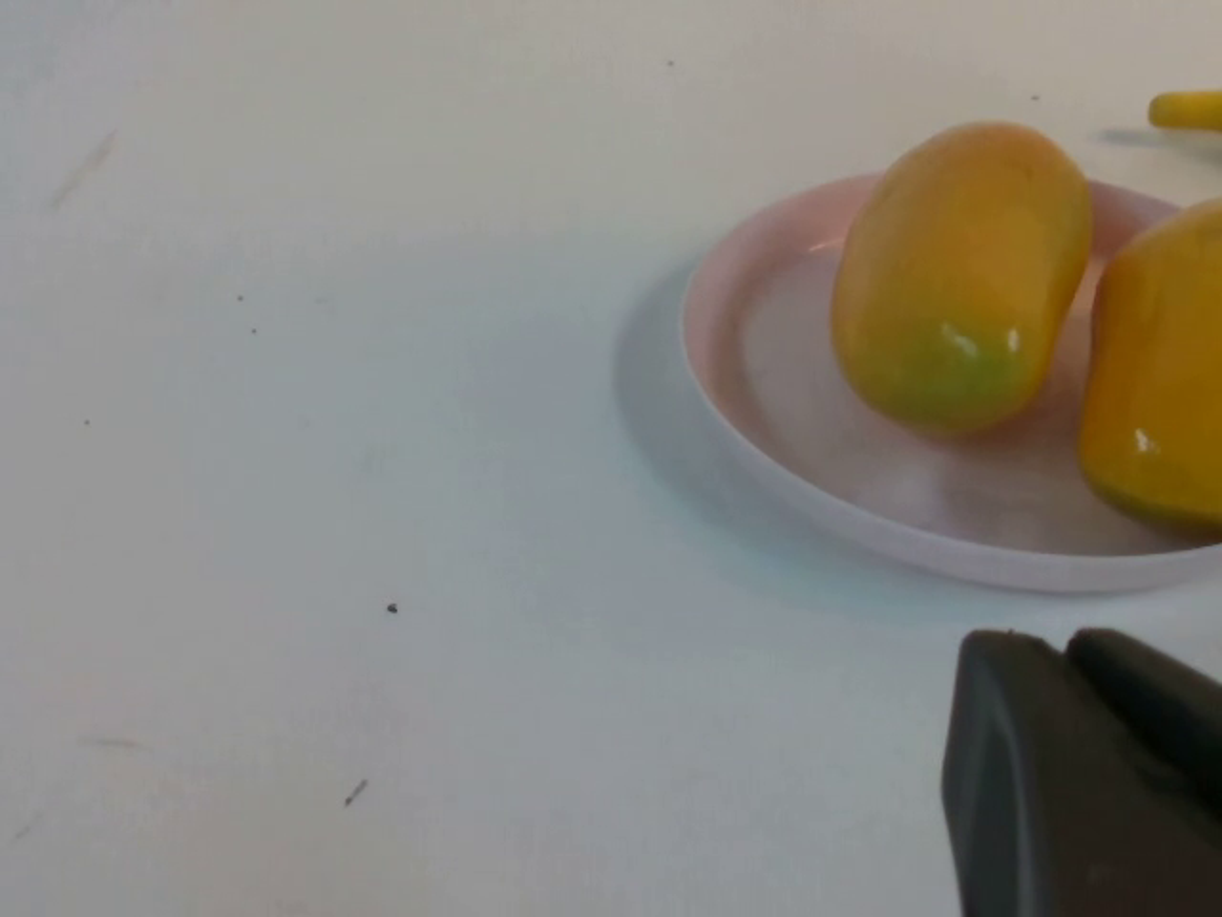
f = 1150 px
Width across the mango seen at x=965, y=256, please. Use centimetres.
6.3
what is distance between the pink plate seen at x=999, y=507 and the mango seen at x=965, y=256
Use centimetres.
6.7
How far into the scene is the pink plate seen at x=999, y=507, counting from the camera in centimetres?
30.6
